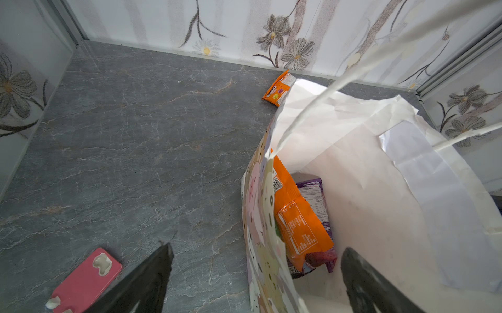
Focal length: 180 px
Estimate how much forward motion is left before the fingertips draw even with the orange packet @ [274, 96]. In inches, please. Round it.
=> 17 in
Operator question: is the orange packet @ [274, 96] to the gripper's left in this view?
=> no
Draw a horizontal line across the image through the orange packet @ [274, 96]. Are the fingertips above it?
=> no
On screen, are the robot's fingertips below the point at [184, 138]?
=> yes
